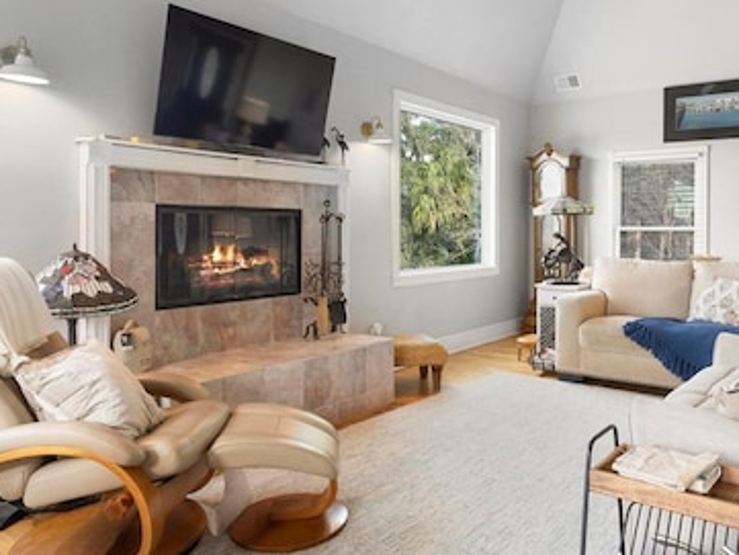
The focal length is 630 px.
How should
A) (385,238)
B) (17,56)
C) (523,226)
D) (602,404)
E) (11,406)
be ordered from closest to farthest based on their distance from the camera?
(11,406)
(17,56)
(602,404)
(385,238)
(523,226)

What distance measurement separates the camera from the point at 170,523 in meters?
2.65

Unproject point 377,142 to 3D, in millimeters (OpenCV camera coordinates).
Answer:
(84, -1085, 5050)

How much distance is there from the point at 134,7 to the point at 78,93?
1.95ft

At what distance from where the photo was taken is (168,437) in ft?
7.44

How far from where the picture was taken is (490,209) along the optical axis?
652cm

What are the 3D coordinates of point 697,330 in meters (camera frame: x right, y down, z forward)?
(2.17, 0.35, 3.95)

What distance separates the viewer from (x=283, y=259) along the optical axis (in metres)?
4.47

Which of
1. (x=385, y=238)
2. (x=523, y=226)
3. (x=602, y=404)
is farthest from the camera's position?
(x=523, y=226)

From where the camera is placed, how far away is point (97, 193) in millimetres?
3377

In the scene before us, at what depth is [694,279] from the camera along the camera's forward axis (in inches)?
179

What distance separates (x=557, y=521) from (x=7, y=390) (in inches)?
81.3

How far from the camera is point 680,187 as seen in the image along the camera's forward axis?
6037 mm

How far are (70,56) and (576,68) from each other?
484cm

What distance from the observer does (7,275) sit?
2.61 metres

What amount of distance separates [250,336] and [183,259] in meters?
0.70

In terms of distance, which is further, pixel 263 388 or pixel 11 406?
pixel 263 388

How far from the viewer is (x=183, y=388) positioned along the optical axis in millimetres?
2892

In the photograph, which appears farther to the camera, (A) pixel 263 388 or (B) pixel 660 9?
(B) pixel 660 9

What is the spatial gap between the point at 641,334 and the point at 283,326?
8.10 ft

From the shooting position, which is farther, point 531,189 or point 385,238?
point 531,189

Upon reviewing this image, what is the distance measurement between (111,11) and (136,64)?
0.93 feet

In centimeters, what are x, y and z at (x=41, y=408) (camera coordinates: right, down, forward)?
(-108, 43, 230)
